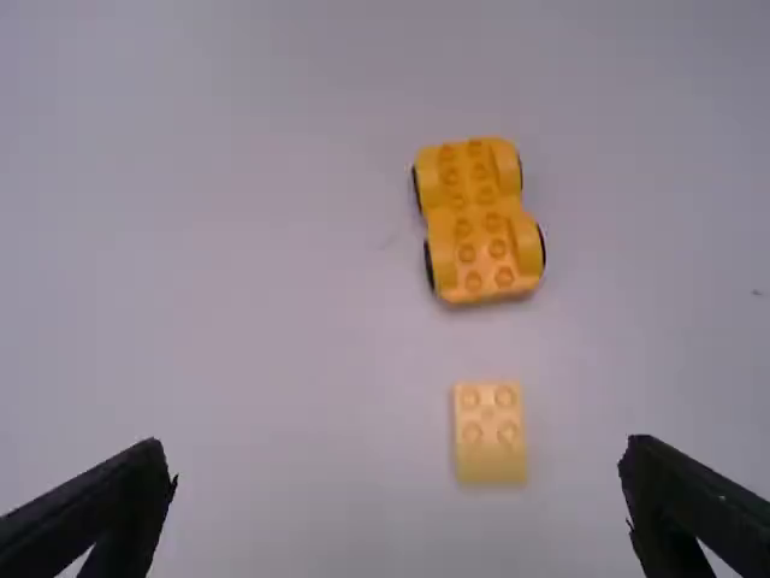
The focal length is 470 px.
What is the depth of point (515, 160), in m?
0.246
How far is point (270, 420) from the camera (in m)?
0.249
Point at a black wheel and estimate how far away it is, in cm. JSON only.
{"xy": [428, 261], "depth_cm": 24.5}
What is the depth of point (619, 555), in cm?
20.8
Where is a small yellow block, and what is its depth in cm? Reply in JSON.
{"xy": [490, 448], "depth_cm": 22.3}
